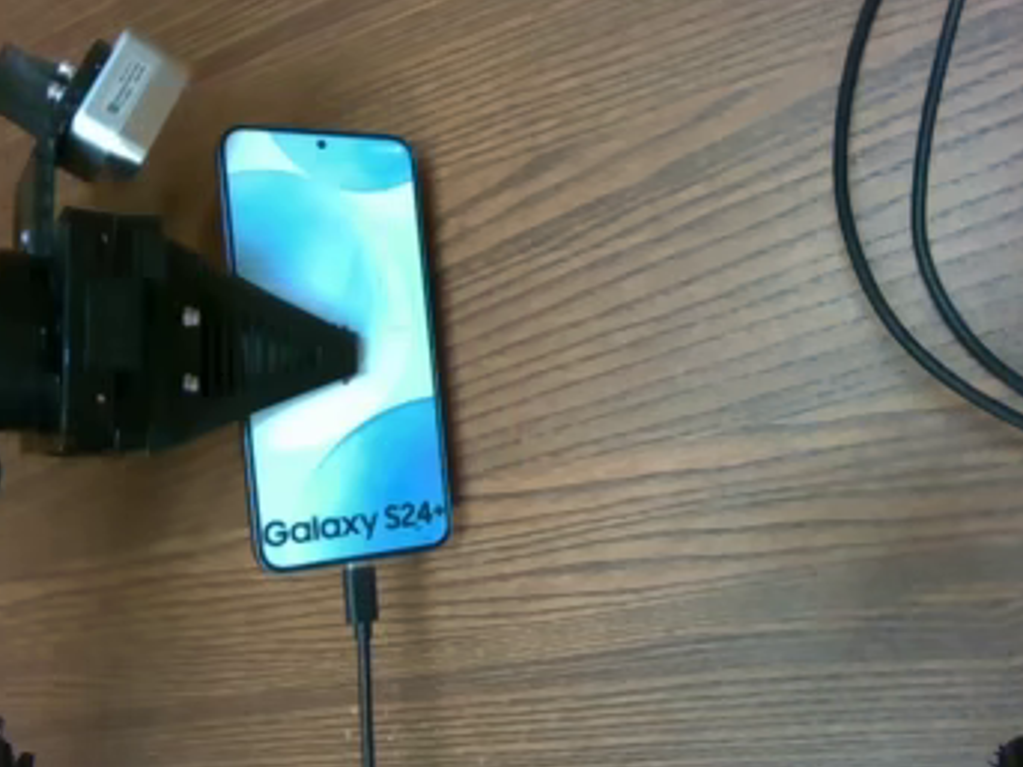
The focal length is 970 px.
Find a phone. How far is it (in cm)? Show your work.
Position in the image: (347, 464)
Edges: (317, 131), (356, 559)
Size in pixels = √((356 - 317)² + (559 - 131)²) = 430 px
Real size ≈ 15.7 cm
Distance = focal length · real size / size in pixels = 970 · 15.7 / 430 = 35.4 cm
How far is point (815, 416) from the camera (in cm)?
34.2
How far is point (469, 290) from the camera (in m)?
0.389
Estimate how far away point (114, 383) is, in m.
0.284
